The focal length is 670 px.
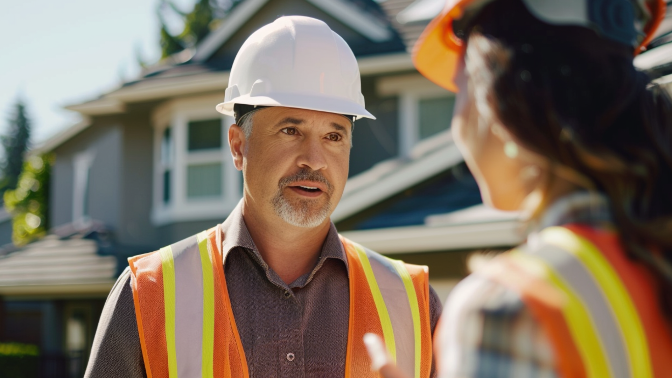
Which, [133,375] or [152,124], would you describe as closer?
[133,375]

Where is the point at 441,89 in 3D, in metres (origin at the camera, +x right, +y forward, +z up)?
(1.65, 10.55, 1.56)

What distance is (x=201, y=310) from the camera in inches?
94.1

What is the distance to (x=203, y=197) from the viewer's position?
1177cm

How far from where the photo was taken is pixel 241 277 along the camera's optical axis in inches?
102

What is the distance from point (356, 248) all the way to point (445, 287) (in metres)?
4.69

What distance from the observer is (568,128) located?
1.14 metres

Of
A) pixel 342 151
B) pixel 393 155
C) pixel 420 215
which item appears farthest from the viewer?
pixel 393 155

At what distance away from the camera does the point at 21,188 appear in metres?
22.2

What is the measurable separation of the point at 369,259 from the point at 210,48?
9837mm

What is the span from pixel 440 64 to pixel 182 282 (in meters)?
1.32

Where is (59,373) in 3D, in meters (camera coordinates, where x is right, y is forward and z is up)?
(-5.66, 13.79, -3.78)

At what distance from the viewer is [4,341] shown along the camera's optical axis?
54.8 ft

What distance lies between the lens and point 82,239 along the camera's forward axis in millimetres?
13828

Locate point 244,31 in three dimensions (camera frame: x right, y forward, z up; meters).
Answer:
(-1.63, 12.03, 2.81)

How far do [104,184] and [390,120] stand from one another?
7688mm

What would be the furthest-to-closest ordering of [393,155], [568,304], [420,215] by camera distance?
[393,155] > [420,215] > [568,304]

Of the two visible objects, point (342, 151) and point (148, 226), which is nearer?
point (342, 151)

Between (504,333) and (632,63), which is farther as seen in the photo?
(632,63)

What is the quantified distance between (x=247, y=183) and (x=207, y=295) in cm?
59

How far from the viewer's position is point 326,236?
2.84 meters

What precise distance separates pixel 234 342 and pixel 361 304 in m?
0.53

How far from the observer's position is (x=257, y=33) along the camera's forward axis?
2.85 meters
